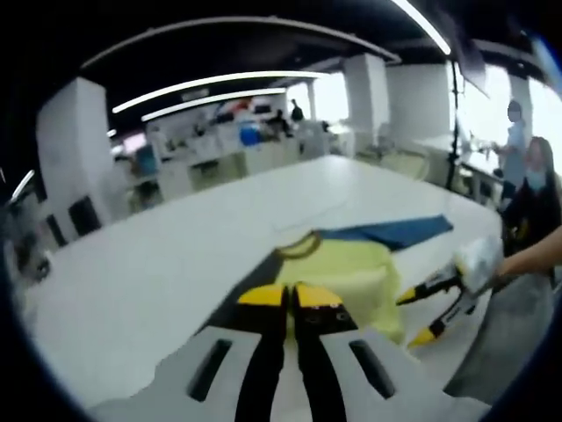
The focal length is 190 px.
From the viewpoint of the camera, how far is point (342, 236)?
19.16 inches

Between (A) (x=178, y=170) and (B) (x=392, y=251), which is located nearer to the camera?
(B) (x=392, y=251)

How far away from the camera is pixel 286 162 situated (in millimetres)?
2598

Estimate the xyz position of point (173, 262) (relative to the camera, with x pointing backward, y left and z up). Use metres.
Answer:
(-0.451, 0.332, -0.163)

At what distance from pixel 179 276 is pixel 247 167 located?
2091 millimetres

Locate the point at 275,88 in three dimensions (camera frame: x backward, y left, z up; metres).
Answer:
(-6.011, 0.473, 4.396)

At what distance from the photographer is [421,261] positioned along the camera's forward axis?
13.80 inches

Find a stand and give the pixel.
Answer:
(455, 123)

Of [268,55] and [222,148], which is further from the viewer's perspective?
[268,55]

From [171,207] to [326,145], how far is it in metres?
2.068

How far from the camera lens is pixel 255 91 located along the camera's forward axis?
579.6 cm

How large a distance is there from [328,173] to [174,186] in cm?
189.3

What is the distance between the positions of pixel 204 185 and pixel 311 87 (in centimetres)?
465.0

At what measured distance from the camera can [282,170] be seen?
1.102 meters

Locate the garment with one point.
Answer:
[356,268]

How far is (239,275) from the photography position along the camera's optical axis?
40.3 cm

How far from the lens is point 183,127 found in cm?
551.4

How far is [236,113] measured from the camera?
5850 millimetres

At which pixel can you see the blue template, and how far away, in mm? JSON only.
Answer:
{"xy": [399, 230], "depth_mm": 468}
